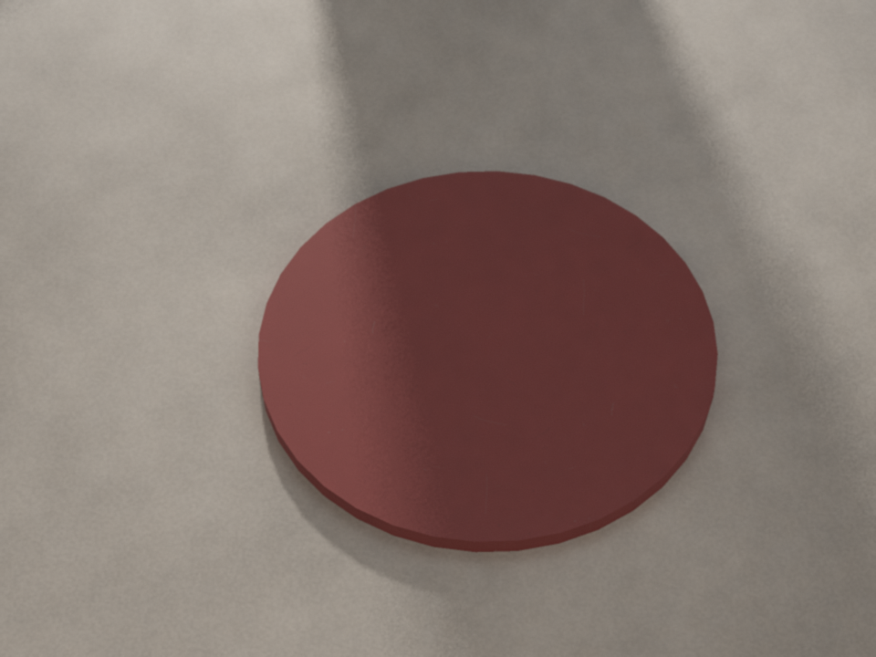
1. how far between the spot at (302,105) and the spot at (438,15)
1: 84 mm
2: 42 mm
2: 42 mm
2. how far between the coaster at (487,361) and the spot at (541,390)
13 mm
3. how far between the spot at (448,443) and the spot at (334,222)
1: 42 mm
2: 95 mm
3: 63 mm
3: 63 mm
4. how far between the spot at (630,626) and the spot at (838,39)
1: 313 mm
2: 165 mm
2: 165 mm
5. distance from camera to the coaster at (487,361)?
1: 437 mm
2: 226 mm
1: 437 mm
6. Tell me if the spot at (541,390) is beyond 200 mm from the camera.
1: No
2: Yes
2: Yes
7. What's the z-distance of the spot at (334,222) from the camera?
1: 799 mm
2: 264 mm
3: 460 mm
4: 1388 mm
3: 460 mm
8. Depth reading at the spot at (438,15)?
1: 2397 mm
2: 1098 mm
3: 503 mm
3: 503 mm
